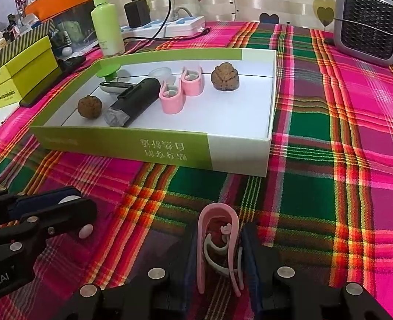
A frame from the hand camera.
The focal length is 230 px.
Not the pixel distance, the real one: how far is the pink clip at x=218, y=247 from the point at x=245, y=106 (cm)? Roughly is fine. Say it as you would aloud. fourteen centimetres
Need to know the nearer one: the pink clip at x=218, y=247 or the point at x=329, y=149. the pink clip at x=218, y=247
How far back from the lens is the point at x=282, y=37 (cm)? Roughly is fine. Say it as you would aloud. thirty-five centimetres
